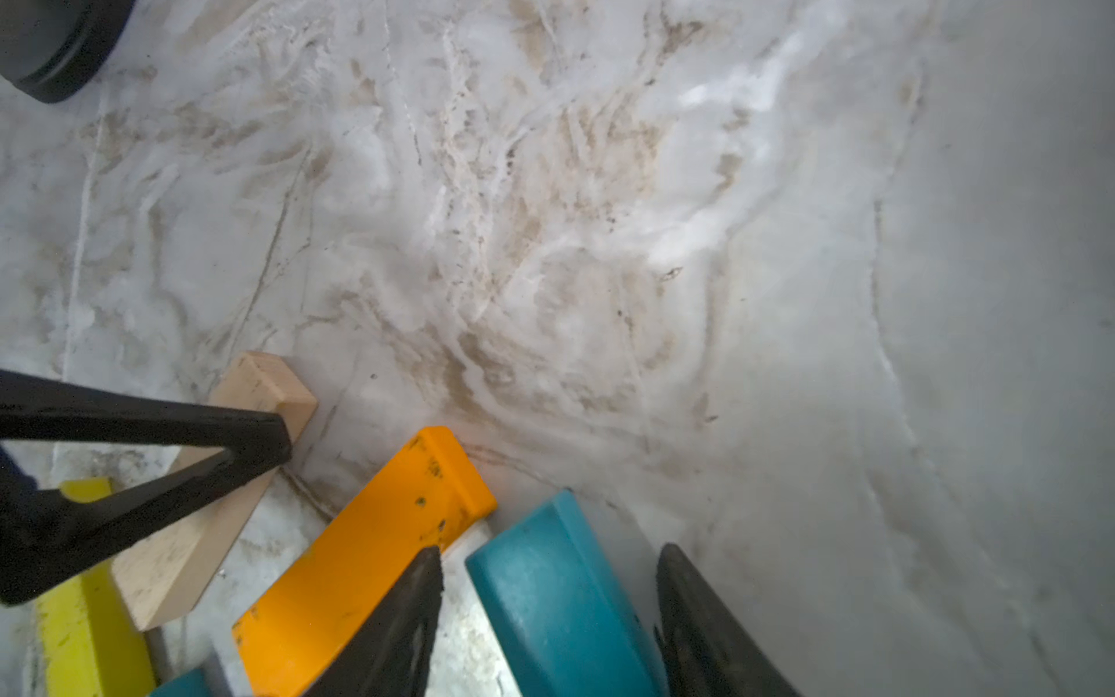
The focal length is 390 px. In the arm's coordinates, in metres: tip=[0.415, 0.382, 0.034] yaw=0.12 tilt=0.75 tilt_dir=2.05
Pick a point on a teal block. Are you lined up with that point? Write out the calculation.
Teal block: at (555, 603)
Going straight down, the gripper lands at: (551, 569)
Offset right in the picture ≈ 0.002 m
Offset up in the picture ≈ -0.005 m
Picture right, in the arm's axes = (cos(yaw), sin(yaw)) = (cos(0.12), sin(0.12)) = (0.993, 0.120)
Picture up, in the arm's axes = (-sin(yaw), cos(yaw)) = (-0.120, 0.993)
Move = offset right × picture right + offset up × picture up = 0.002 × (0.993, 0.120) + (-0.005) × (-0.120, 0.993) = (0.003, -0.005) m
Target = tip + move = (0.415, 0.382) + (0.003, -0.005) = (0.418, 0.377) m
Distance to move = √(0.003² + (-0.005)²) = 0.006 m
Lined up (within 0.02 m)? 0.006 < 0.02, so yes
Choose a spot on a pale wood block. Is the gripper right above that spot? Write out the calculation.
Pale wood block: at (199, 543)
Going straight down, the gripper lands at: (551, 569)
Offset right in the picture ≈ -0.120 m
Offset up in the picture ≈ -0.003 m
Picture right, in the arm's axes = (cos(yaw), sin(yaw)) = (cos(0.12), sin(0.12)) = (0.993, 0.120)
Picture up, in the arm's axes = (-sin(yaw), cos(yaw)) = (-0.120, 0.993)
Move = offset right × picture right + offset up × picture up = -0.120 × (0.993, 0.120) + (-0.003) × (-0.120, 0.993) = (-0.119, -0.017) m
Target = tip + move = (0.415, 0.382) + (-0.119, -0.017) = (0.296, 0.365) m
Distance to move = √((-0.119)² + (-0.017)²) = 0.120 m
Lined up (within 0.02 m)? 0.120 ≥ 0.02, so no
